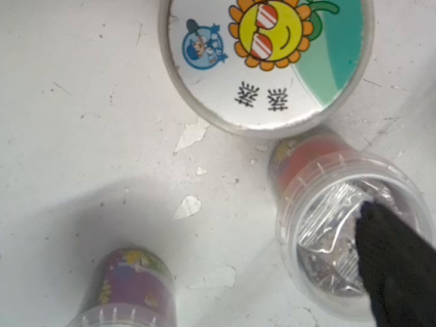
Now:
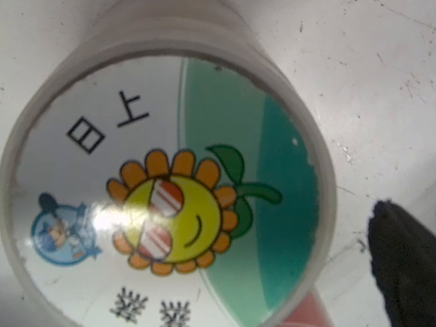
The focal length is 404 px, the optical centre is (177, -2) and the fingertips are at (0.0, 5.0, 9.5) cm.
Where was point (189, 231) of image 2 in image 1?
[282, 38]
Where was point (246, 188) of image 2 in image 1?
[316, 5]
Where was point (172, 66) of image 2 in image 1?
out of view
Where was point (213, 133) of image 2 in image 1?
out of view
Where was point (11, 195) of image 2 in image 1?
[167, 22]
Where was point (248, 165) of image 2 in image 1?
out of view
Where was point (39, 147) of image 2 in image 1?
out of view
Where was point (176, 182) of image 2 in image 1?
[272, 5]
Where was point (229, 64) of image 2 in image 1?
out of view
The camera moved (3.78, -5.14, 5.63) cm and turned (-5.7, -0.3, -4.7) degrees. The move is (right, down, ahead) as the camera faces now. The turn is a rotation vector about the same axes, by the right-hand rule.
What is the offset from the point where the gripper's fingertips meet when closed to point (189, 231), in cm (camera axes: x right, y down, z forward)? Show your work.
Same point in image 1: (282, 38)
Lens distortion: small
With the camera's turn undone = (282, 38) rotated by (5.7, 0.3, 4.7) degrees = (282, 6)
Disparity in y = 6 − 231 = -225 px
Pixels from centre = 6 − (-2) = 8 px
Depth = (focal length × move down − pixels from centre × move ahead) / disparity = (404 × (-5.14) − 8 × 5.63) / (-225) = (-2076.56 − 45.04) / (-225) = -2121.6 / (-225) = 9.4 cm
Right of the camera ≈ 0.3 cm
Down from the camera ≈ 5.1 cm
From the fingertips = (right, down, depth) − fingertips = (0.3, 5.1, 9.4) − (0.0, 5.0, 9.5) = (0.3, 0.1, -0.1) cm
Would closing now pinch that exact spot? yes
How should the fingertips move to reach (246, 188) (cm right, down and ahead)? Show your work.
Same point in image 1: (316, 5)
Lens distortion: small
With the camera's turn undone = (316, 5) rotated by (5.7, 0.3, 4.7) degrees = (319, -24)
Disparity in y = -24 − 188 = -212 px
Pixels from centre = -24 − (-2) = -22 px
Depth = (focal length × move down − pixels from centre × move ahead) / disparity = (404 × (-5.14) − (-22) × 5.63) / (-212) = (-2076.56 − (-123.86)) / (-212) = -1952.7 / (-212) = 9.2 cm
Right of the camera ≈ 1.6 cm
Down from the camera ≈ 4.1 cm
From the fingertips = (right, down, depth) − fingertips = (1.6, 4.1, 9.2) − (0.0, 5.0, 9.5) = (1.6, -0.9, -0.3) cm
Would closing now pinch that exact spot? yes
